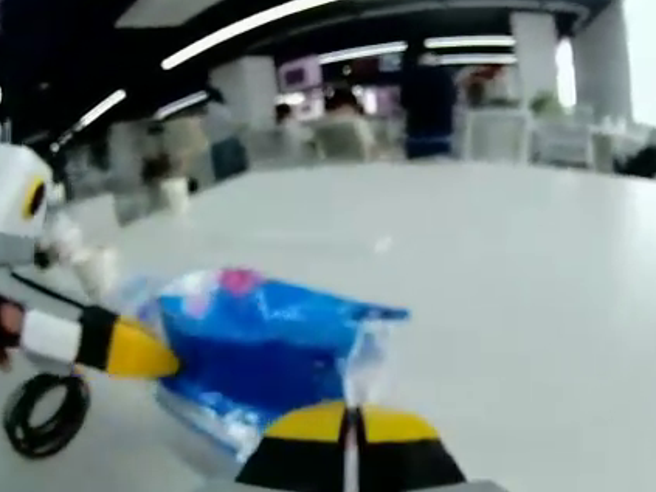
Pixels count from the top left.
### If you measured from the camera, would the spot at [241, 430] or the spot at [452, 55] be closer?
spot at [241, 430]

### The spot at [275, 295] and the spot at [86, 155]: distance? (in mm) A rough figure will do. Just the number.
5407

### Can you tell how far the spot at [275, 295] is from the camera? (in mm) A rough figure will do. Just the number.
184

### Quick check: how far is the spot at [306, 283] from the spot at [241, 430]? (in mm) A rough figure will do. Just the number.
222

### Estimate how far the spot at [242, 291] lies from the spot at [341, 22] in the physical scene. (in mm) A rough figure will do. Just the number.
5745

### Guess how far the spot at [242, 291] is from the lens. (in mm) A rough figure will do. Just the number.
191

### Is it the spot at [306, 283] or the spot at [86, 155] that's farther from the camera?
spot at [86, 155]

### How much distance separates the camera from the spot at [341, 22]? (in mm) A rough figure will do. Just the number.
4548

